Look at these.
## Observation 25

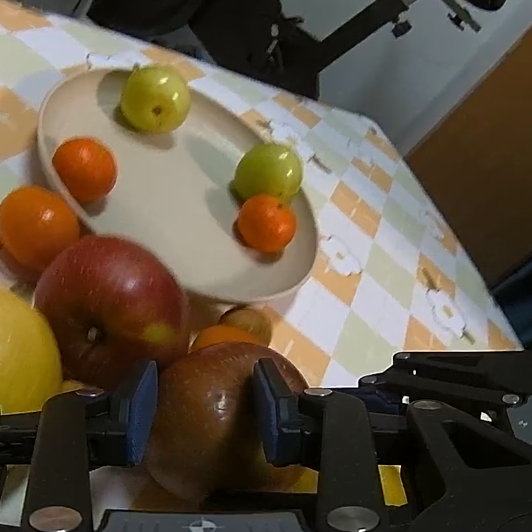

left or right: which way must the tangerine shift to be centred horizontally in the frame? right
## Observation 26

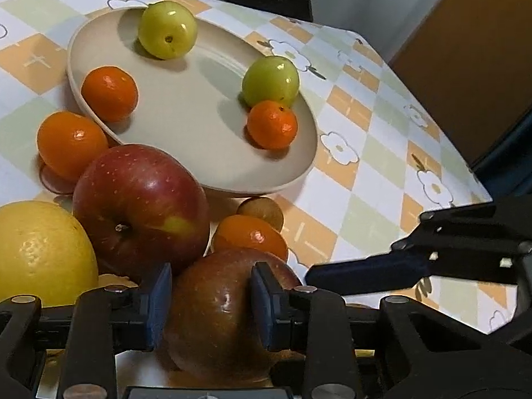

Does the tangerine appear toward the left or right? left
